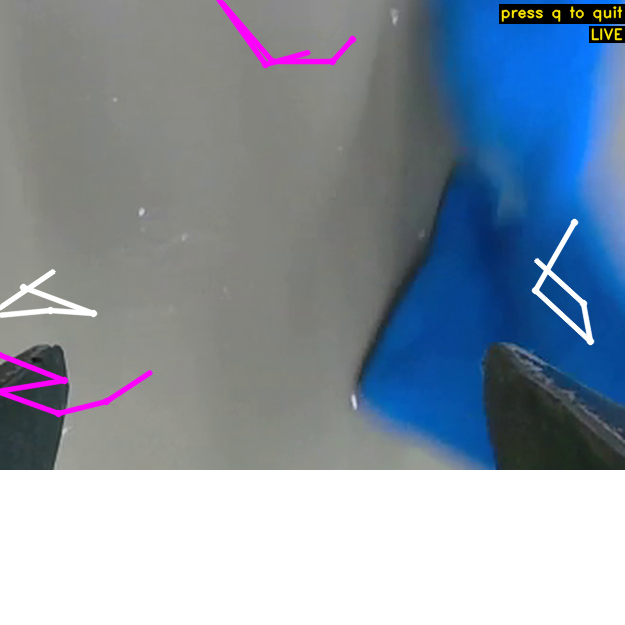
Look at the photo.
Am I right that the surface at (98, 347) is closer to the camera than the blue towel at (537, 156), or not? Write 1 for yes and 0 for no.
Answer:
1
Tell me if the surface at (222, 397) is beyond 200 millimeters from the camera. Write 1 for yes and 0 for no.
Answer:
1
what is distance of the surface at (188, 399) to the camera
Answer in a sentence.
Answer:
Looking through the camera, the surface at (188, 399) is about 312 millimeters away.
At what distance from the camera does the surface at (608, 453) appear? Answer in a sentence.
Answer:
The estimated depth of the surface at (608, 453) from the camera is 93 millimeters.
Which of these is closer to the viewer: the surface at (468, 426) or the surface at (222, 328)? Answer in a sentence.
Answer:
Measured from the camera, the closer of the surface at (468, 426) and the surface at (222, 328) is the surface at (222, 328).
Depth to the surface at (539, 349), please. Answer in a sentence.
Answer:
Seen from the camera, the surface at (539, 349) lies at a depth of 413 millimeters.
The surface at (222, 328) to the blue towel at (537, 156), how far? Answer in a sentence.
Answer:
The straight-line distance between the surface at (222, 328) and the blue towel at (537, 156) is 202 millimeters.
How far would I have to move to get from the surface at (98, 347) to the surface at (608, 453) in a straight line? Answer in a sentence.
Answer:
The distance of the surface at (98, 347) from the surface at (608, 453) is about 232 millimeters.
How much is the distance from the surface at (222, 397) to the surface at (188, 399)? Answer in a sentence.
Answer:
The segment joining the surface at (222, 397) and the surface at (188, 399) has a length of 16 millimeters.
